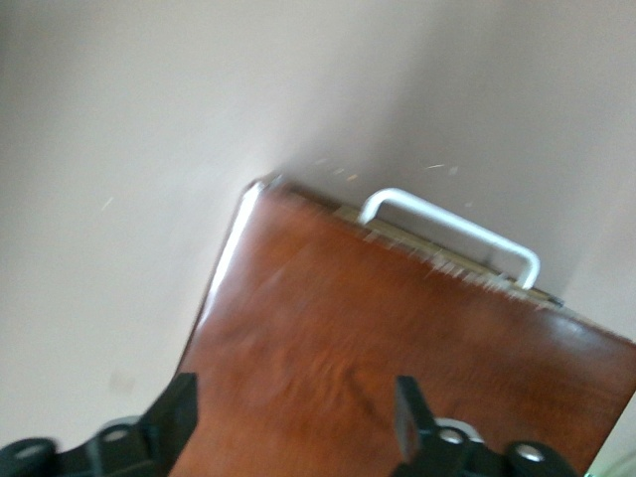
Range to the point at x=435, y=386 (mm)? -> 293
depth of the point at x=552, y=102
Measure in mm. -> 463
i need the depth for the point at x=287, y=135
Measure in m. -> 0.450
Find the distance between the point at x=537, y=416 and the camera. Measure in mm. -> 306
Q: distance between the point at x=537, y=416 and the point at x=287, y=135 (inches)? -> 14.5
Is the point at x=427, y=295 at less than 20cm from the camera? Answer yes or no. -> no
